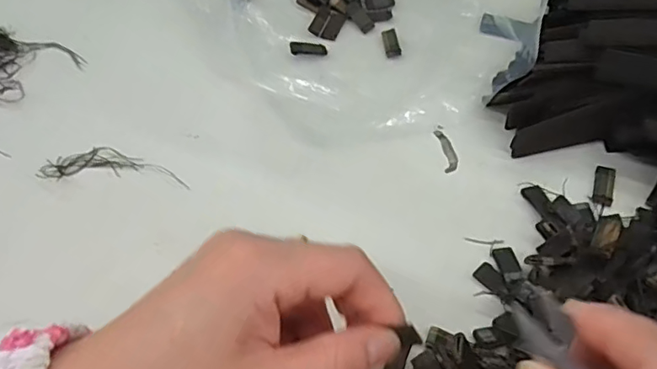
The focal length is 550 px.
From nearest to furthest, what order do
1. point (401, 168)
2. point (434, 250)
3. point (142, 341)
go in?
1. point (142, 341)
2. point (434, 250)
3. point (401, 168)

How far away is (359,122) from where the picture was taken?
323mm

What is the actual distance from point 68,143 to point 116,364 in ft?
0.613

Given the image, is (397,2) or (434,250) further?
(397,2)

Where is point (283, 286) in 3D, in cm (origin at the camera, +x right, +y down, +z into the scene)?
(-1.5, 3.3, 17.9)

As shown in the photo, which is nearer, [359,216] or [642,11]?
[359,216]

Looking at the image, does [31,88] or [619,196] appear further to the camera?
[31,88]

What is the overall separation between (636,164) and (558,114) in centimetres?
6.3

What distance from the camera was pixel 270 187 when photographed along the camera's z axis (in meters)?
0.287

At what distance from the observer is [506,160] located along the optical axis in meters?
0.309

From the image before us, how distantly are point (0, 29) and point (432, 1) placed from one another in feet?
0.990

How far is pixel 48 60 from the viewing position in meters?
0.364

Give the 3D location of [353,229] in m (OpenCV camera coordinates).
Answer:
(0.013, 0.023, 0.278)

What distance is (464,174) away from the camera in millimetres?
305

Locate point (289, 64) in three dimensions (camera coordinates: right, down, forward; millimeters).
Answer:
(-25, -78, 355)

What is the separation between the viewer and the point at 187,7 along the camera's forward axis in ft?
1.268

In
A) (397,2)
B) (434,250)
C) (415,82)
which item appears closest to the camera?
(434,250)

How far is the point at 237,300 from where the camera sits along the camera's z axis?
0.175 meters

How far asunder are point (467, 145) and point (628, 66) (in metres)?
0.090

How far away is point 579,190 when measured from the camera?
0.291m

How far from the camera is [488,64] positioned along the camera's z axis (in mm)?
345

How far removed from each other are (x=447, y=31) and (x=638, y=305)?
0.692 ft
